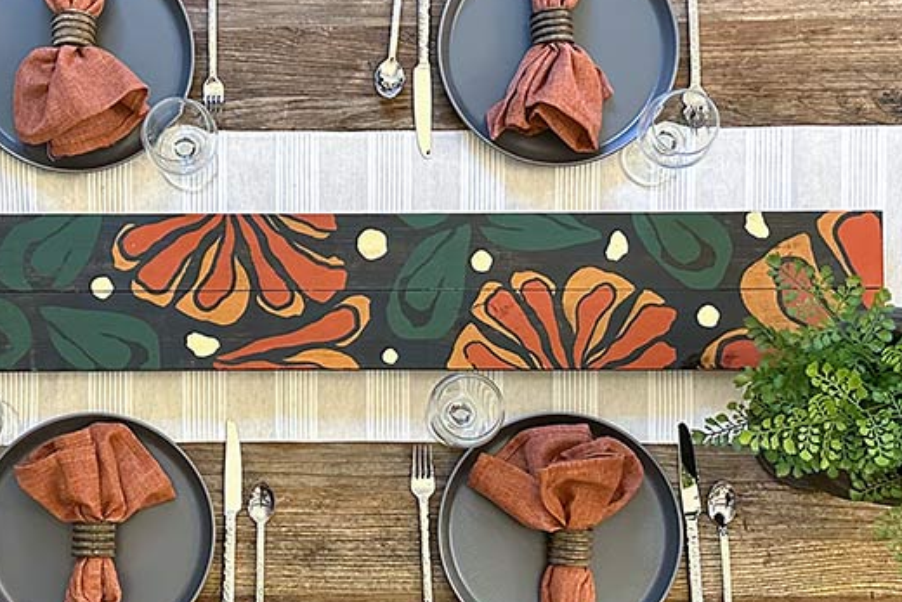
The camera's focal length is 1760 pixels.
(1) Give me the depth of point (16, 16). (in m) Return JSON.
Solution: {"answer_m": 1.99}
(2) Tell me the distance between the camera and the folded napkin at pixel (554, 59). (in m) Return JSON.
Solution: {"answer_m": 1.95}
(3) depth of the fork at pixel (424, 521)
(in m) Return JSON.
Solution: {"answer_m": 1.98}
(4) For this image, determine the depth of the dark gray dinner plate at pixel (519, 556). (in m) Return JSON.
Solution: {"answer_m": 1.97}
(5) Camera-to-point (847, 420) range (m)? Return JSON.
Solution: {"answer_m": 1.74}
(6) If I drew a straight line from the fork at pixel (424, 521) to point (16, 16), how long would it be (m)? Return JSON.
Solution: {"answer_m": 0.73}
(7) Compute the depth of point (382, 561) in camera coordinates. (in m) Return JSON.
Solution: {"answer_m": 1.99}
